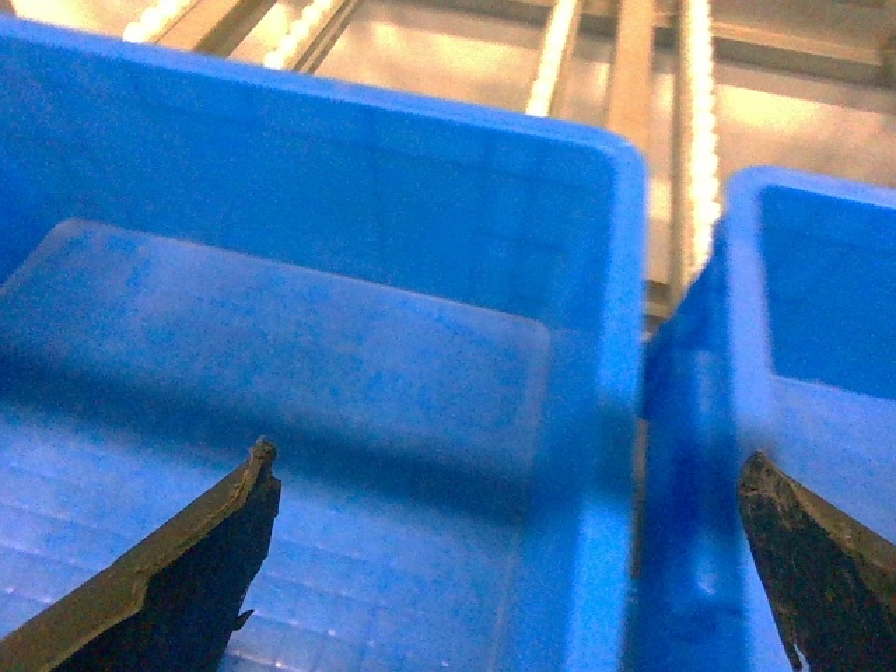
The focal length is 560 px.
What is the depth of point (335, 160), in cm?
31.7
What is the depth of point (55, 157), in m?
0.375
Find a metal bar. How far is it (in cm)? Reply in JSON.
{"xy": [633, 52], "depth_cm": 61.8}
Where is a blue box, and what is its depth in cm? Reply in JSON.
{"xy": [381, 280], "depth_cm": 41.0}
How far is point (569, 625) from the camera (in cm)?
16.6
